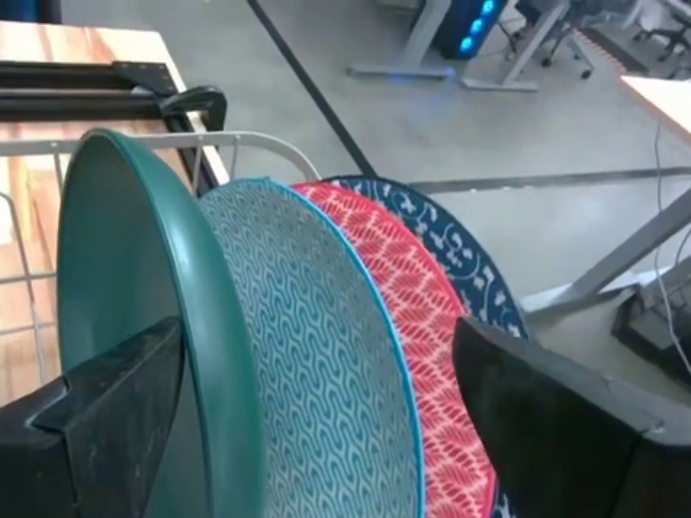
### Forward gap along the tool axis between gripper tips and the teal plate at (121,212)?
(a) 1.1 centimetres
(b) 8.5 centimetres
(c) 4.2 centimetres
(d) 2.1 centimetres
b

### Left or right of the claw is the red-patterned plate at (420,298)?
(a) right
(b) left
a

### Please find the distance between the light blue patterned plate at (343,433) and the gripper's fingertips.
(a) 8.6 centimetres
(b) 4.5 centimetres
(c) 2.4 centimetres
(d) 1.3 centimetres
a

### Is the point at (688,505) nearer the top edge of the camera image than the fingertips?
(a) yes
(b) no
b

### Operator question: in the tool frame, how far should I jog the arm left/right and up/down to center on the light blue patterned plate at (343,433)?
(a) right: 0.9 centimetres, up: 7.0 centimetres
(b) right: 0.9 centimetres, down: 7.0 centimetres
b

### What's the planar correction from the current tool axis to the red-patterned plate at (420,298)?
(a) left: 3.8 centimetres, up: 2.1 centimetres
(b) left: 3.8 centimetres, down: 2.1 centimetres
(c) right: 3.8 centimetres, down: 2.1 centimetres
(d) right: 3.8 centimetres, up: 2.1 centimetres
c

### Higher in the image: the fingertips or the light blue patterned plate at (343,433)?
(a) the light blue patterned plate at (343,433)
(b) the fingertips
b

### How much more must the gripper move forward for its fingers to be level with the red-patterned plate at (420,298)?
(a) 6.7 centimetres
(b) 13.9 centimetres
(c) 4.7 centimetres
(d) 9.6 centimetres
a

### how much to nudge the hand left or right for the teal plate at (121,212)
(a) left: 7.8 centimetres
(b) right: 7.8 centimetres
a

